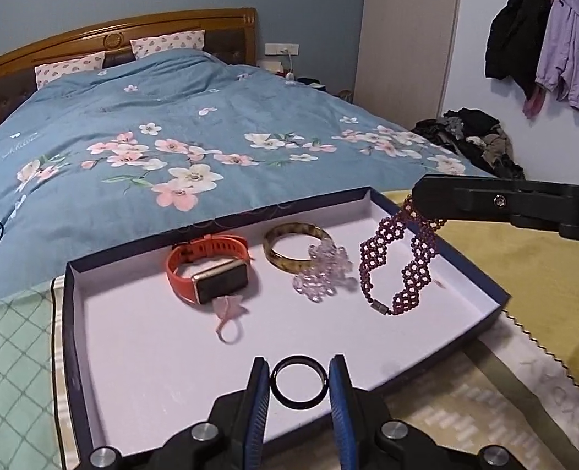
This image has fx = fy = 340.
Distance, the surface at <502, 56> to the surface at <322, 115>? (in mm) Around 1067 mm, point to point.
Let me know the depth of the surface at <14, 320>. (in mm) Somewhere near 210 mm.
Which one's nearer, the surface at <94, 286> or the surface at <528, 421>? The surface at <528, 421> is the nearer one.
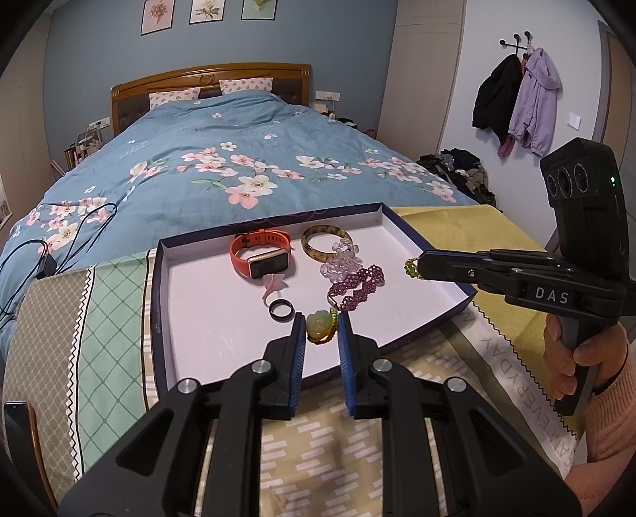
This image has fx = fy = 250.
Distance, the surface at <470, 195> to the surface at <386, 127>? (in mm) Around 1425 mm, point to point.
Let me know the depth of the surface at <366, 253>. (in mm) Somewhere near 300 mm.
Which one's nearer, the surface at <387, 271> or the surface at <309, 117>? The surface at <387, 271> is the nearer one.
